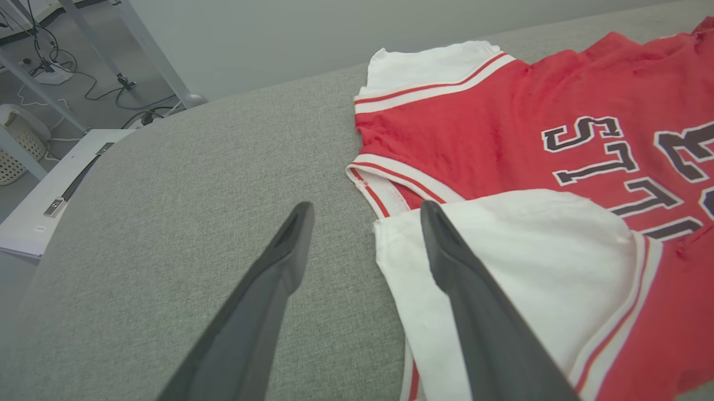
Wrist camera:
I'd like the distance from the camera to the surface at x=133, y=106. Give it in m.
0.925
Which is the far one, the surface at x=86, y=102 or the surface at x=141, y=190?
surface at x=86, y=102
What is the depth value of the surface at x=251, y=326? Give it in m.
0.064
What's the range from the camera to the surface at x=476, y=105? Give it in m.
0.226
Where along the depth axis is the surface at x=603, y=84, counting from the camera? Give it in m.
0.223
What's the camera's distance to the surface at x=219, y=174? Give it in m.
0.220
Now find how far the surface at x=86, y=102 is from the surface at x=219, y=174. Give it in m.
1.238
